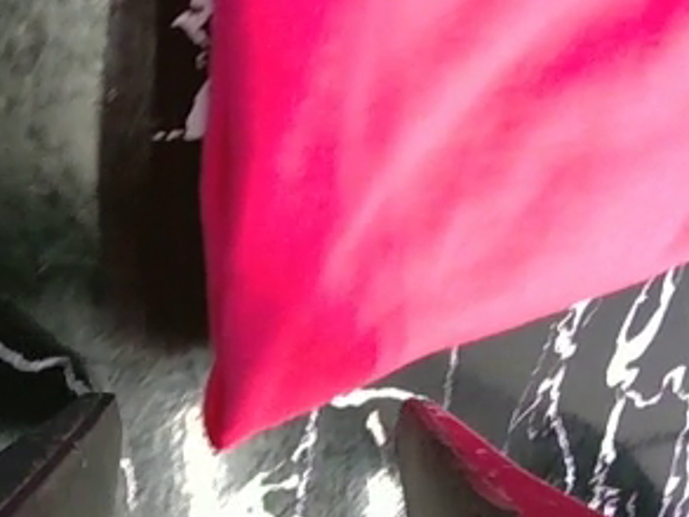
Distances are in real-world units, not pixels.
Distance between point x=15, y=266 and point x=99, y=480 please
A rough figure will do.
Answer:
39 millimetres
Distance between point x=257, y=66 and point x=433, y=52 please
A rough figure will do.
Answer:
31 millimetres
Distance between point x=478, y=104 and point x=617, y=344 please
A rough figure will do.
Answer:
132 millimetres
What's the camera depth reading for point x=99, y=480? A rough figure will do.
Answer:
143 millimetres
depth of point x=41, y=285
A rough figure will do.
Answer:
132 millimetres
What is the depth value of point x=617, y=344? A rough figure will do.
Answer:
260 millimetres
